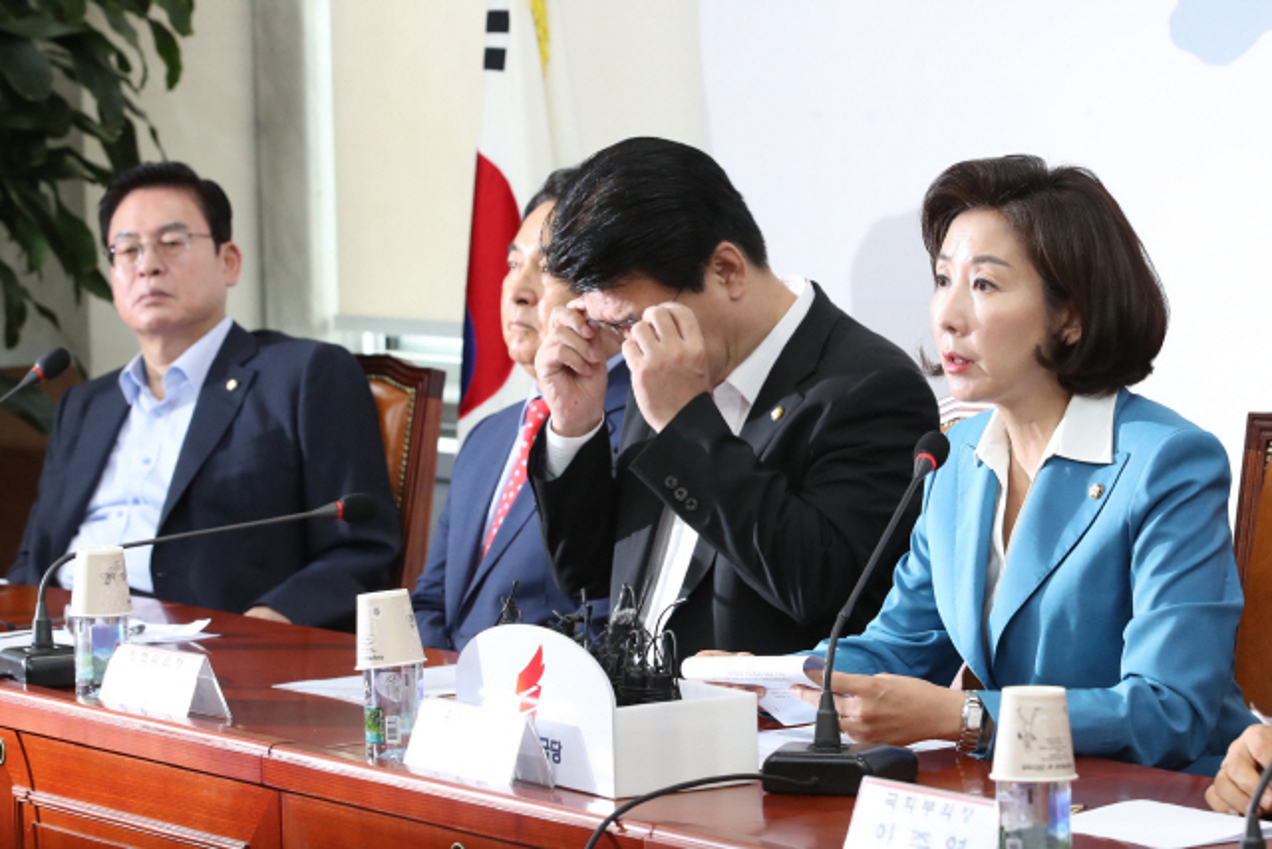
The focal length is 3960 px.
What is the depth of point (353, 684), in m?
4.697
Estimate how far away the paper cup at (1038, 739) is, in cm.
390.9
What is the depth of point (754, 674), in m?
4.271
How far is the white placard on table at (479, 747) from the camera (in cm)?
425.8
